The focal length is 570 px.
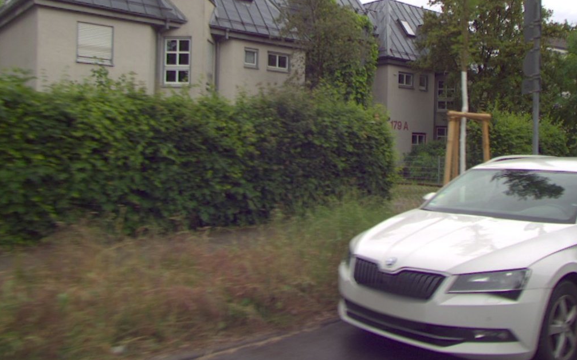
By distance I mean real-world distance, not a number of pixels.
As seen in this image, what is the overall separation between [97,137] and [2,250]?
183cm

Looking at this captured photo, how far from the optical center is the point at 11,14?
63.7ft

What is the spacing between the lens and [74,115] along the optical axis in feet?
25.6

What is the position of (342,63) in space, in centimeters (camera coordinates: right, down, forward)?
(232, -485, 2424)

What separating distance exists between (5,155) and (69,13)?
12111mm

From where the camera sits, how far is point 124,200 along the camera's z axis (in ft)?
27.5

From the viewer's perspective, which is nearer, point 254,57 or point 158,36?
point 158,36

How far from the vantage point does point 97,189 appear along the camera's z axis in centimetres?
794

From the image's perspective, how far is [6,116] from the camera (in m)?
7.28

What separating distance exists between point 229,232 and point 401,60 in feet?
67.3

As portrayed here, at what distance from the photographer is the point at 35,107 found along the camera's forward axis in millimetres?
7470

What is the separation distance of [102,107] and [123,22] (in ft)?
39.2

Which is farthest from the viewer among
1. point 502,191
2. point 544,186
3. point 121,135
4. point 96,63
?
point 96,63

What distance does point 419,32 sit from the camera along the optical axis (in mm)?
26597

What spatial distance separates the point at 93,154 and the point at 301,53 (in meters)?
16.8

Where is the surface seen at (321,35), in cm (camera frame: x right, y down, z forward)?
(123, -517, 2082)

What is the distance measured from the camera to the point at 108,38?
18.8 m

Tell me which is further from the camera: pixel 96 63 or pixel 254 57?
pixel 254 57

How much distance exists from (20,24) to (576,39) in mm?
21248

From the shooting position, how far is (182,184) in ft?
29.3

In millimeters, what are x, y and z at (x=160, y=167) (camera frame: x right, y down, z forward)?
(-1905, -188, 8539)

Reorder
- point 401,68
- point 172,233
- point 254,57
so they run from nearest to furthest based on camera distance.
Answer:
point 172,233 → point 254,57 → point 401,68

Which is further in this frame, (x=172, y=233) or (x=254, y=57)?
(x=254, y=57)
